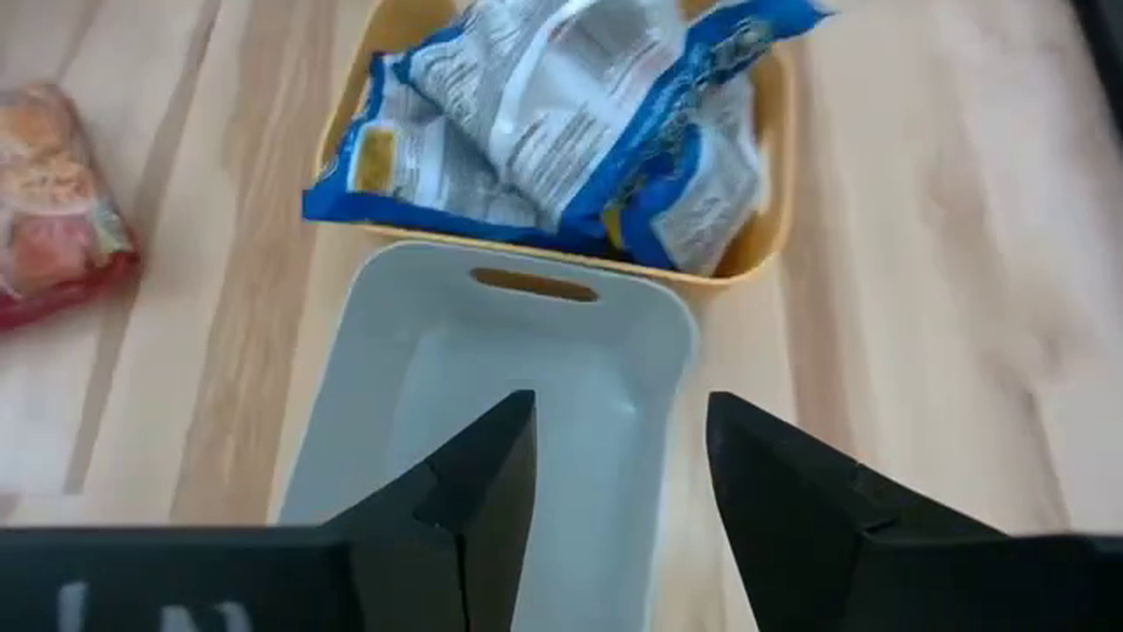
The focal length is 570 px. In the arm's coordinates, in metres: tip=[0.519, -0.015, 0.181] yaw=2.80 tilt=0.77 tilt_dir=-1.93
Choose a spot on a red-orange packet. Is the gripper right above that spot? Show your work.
Red-orange packet: pixel (67, 248)
Spot straight below the gripper: (579, 507)
Gap right in the image ≈ -0.269 m
Gap up in the image ≈ 0.122 m
Image right, in the arm's axes = (cos(yaw), sin(yaw)) = (cos(2.80), sin(2.80)) = (-0.942, 0.335)
Image up, in the arm's axes = (-sin(yaw), cos(yaw)) = (-0.335, -0.942)
Move = gap right × image right + gap up × image up = -0.269 × (-0.942, 0.335) + 0.122 × (-0.335, -0.942) = (0.213, -0.205) m
Target = tip + move = (0.519, -0.015) + (0.213, -0.205) = (0.732, -0.220) m
Distance to move = √(0.213² + (-0.205)²) = 0.296 m
Lined up (within 0.02 m)? 0.296 ≥ 0.02, so no
